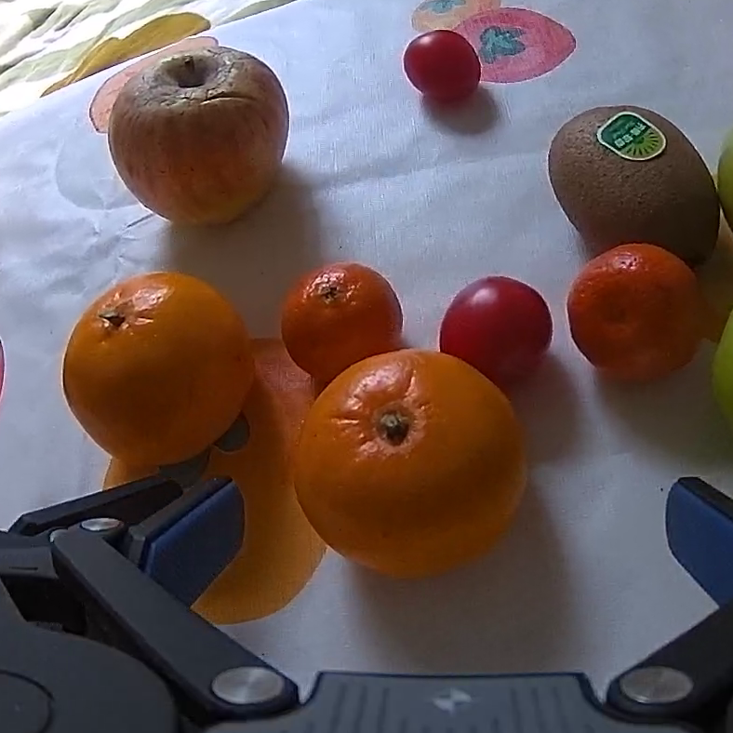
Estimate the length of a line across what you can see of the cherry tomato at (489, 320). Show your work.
True size ≈ 3.0 cm
Edges: (453, 299), (545, 354)
Apparent size = √((545 - 453)² + (354 - 299)²) = 107 px
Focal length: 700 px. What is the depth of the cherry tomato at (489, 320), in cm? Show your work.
Depth = focal length × true size / apparent size = 700 × 3.0 / 107 = 19.6 cm
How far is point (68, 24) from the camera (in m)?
0.856
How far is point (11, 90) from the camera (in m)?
0.778
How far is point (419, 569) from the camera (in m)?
0.161
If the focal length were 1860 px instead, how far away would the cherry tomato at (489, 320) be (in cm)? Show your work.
Depth = focal length × true size / apparent size = 1860 × 3.0 / 107 = 52.1 cm
